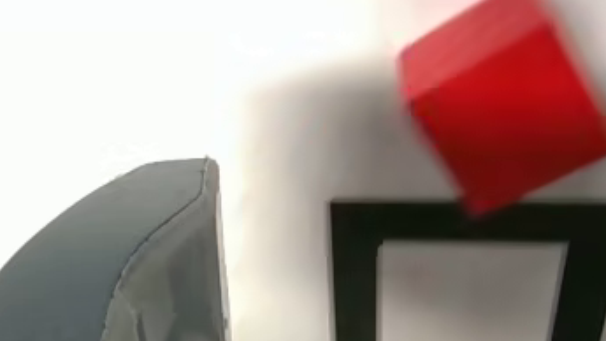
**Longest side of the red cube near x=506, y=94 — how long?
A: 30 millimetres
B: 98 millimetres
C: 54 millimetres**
C

